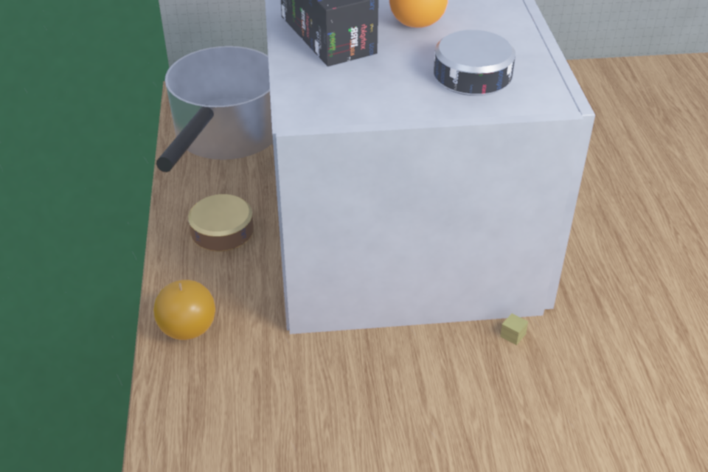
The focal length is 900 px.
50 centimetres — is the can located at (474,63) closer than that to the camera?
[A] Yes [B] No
[B] No

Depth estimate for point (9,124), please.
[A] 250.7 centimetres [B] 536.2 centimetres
[A] 250.7 centimetres

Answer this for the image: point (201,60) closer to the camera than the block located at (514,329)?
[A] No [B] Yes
[A] No

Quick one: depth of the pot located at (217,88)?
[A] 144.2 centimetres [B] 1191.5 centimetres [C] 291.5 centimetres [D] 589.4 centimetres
[A] 144.2 centimetres

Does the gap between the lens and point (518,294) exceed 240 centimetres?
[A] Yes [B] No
[B] No

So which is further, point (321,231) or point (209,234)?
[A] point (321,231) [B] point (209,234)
[B] point (209,234)

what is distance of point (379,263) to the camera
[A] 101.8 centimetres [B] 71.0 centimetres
[A] 101.8 centimetres

